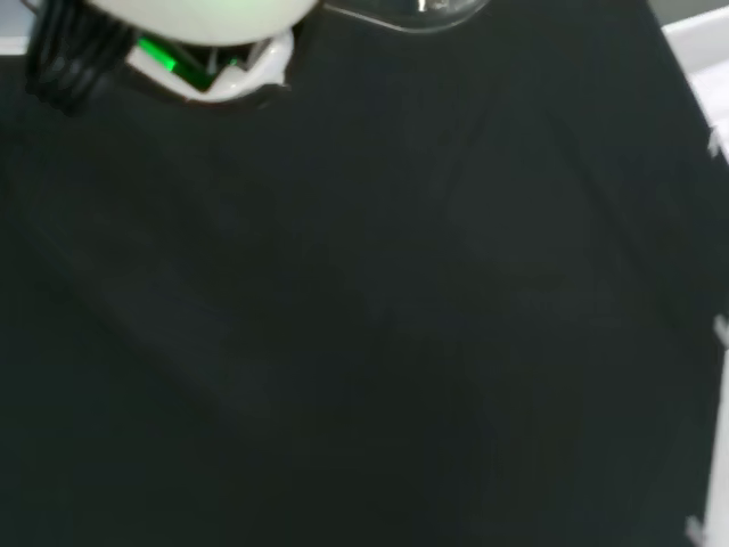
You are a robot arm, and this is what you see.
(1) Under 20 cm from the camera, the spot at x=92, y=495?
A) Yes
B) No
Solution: B
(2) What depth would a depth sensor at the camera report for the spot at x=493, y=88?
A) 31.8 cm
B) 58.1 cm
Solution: B
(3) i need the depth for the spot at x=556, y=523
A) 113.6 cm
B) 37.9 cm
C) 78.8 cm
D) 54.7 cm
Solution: D
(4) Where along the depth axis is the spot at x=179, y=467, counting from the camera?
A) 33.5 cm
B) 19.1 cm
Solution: A
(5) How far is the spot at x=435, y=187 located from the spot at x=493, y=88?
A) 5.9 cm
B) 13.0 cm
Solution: B
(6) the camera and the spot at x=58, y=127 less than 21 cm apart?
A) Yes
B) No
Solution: B
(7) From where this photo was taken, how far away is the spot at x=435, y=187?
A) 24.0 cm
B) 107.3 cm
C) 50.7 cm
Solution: C
